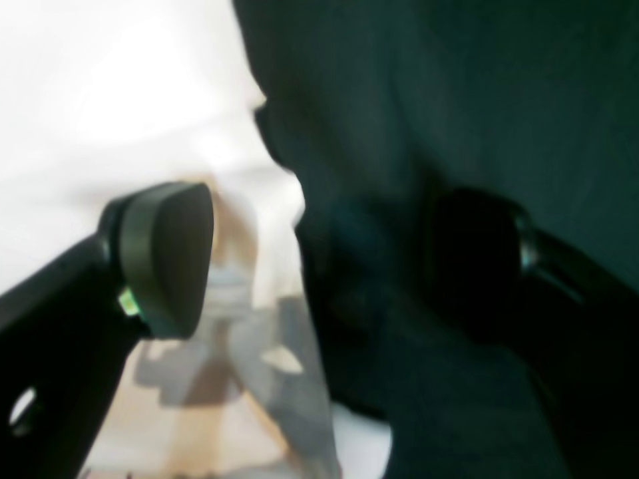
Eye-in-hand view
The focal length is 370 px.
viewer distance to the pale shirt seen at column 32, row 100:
6 inches
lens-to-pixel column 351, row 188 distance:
6 inches
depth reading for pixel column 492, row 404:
6 inches
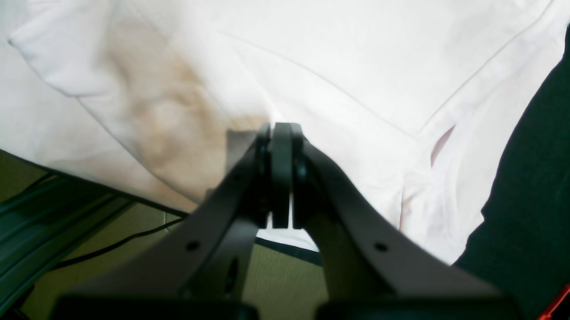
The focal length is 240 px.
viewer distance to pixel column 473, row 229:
7 inches
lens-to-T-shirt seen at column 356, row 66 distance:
6 inches
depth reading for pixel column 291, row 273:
40 inches
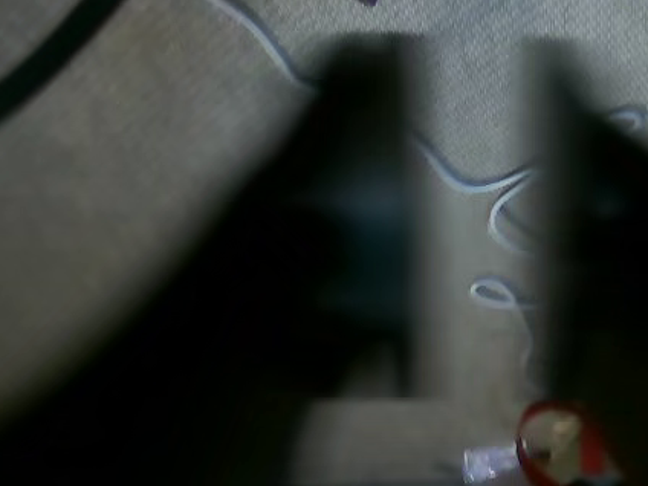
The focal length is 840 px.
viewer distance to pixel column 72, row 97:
31 inches
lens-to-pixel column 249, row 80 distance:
29 inches
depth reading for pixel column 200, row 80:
30 inches
